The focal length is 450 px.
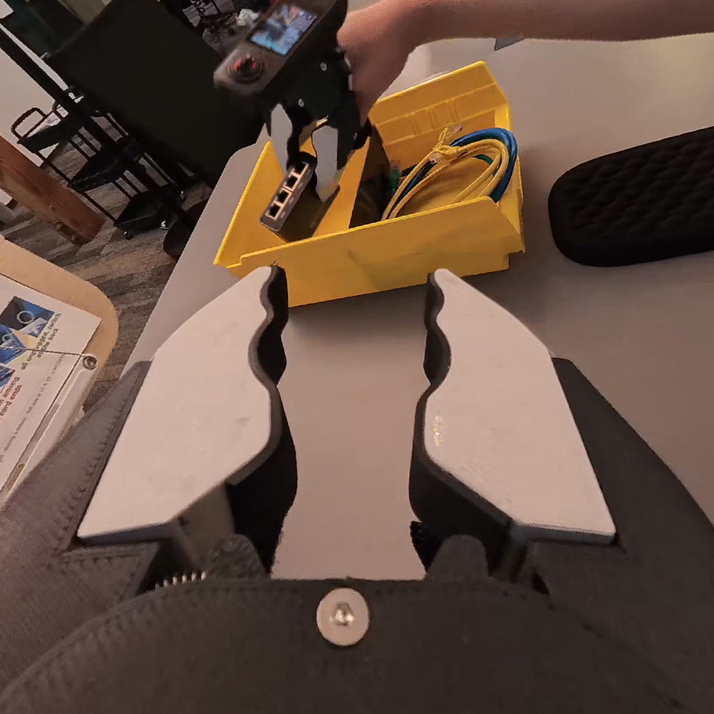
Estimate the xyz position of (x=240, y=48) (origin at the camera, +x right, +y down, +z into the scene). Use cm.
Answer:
(-8.2, -21.7, 29.0)

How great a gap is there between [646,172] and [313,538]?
41.7cm

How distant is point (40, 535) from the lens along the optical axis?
0.07m

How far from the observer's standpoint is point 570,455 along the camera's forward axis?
2.94 inches

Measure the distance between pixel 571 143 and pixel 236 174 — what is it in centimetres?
56.6

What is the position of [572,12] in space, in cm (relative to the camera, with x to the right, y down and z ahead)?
(14.3, -23.1, 27.3)

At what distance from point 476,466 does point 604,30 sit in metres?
0.35

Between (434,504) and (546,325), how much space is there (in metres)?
0.33

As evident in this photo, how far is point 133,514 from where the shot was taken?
67mm

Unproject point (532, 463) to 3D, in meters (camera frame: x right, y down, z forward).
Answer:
(0.028, 0.016, 0.074)

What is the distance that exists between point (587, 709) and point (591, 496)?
0.03 meters

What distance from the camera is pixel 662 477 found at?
0.07 metres

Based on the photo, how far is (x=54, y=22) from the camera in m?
2.07

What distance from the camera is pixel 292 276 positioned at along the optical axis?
1.493 ft

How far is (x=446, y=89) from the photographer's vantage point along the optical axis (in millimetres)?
455

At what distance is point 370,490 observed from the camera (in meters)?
0.37

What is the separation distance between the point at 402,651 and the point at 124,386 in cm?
6.6

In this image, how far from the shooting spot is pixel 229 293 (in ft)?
0.37
